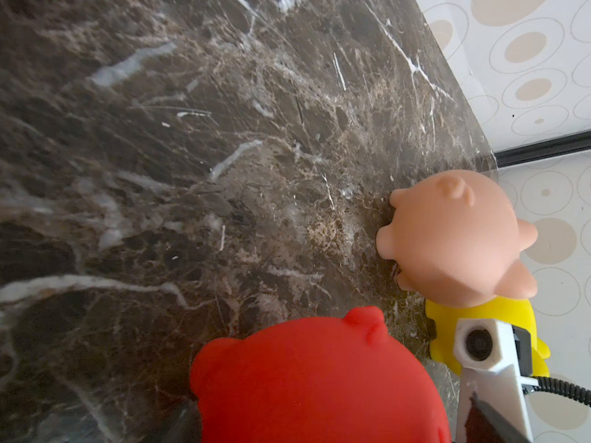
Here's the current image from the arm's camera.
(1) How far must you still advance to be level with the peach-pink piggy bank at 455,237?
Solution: About 141mm, forward only.
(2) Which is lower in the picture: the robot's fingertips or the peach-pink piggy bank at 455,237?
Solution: The robot's fingertips are lower in the picture.
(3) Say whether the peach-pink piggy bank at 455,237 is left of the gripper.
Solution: No.
